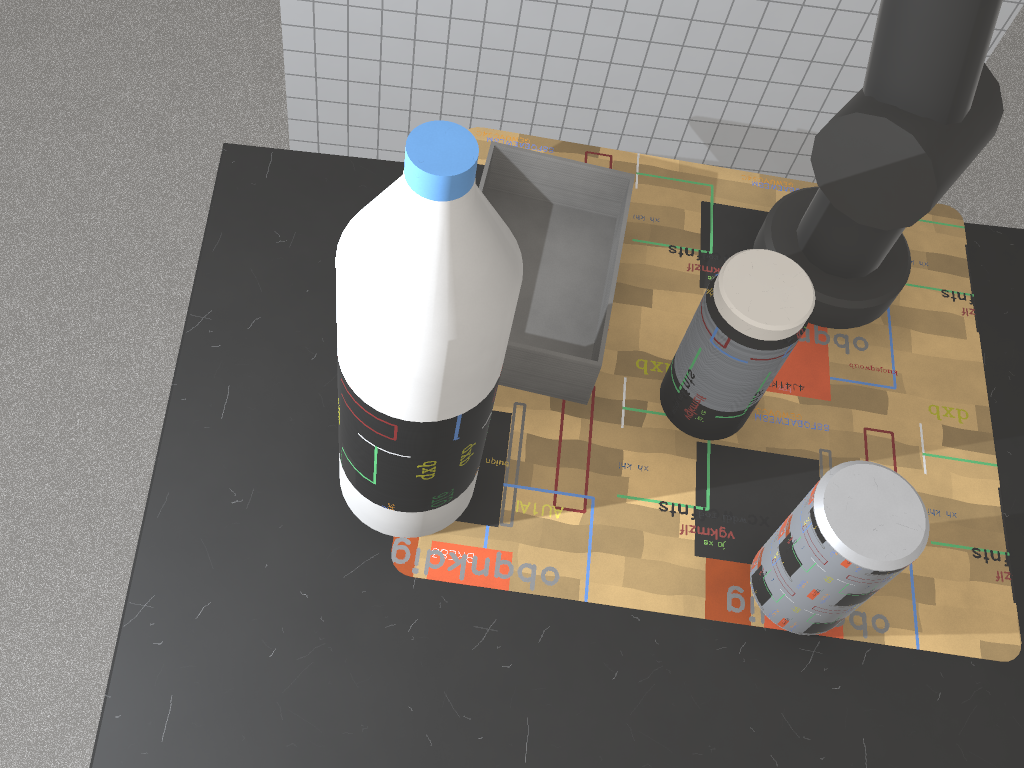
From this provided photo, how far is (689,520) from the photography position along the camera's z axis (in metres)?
0.728

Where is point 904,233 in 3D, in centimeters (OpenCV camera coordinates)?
(31.1, -11.9, 87.8)

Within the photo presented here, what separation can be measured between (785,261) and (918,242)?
26.6 cm

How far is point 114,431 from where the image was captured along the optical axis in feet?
5.672

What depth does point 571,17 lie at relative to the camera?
1.143 meters

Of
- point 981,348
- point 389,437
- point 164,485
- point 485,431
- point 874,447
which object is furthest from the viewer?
point 981,348

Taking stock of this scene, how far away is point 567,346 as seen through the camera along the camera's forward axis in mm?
781

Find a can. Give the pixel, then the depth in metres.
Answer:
(839, 547), 0.598 metres

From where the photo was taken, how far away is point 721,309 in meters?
0.652

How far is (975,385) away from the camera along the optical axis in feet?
2.666

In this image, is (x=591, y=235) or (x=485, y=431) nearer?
(x=485, y=431)

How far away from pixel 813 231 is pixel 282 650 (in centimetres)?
46.1

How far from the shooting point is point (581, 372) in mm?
729

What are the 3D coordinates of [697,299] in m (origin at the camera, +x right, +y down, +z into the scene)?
(0.137, -0.063, 0.820)

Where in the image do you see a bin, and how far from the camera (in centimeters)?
(559, 264), 81.6 centimeters

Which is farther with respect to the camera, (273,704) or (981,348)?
(981,348)

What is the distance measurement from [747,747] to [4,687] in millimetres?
1216

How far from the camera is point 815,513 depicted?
0.608m

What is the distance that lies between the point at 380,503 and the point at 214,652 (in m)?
0.129
